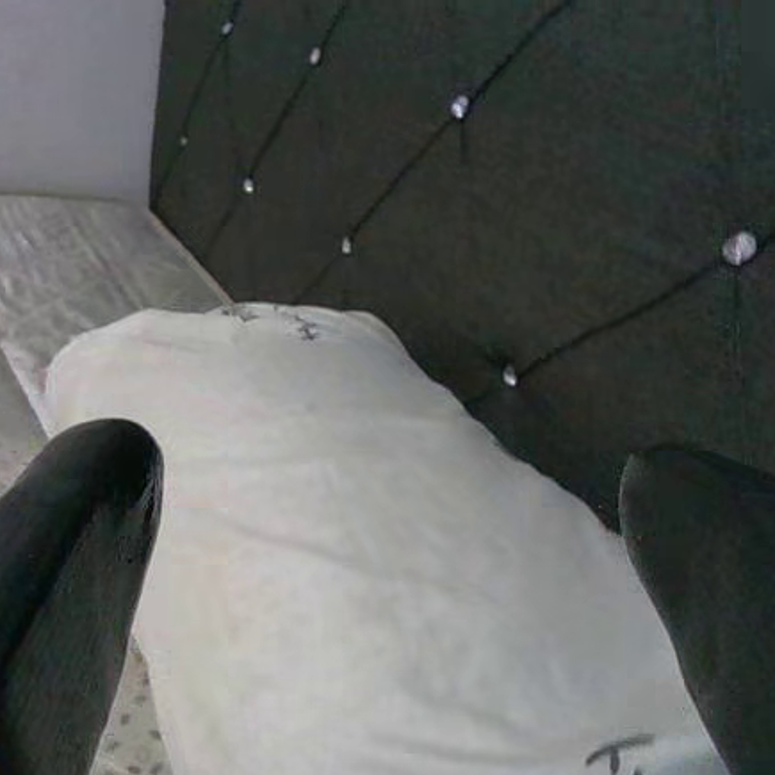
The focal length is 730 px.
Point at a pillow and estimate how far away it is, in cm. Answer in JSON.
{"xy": [407, 649], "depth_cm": 35.5}
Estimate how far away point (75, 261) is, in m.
1.012
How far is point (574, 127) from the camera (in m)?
0.534
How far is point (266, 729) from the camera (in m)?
0.346
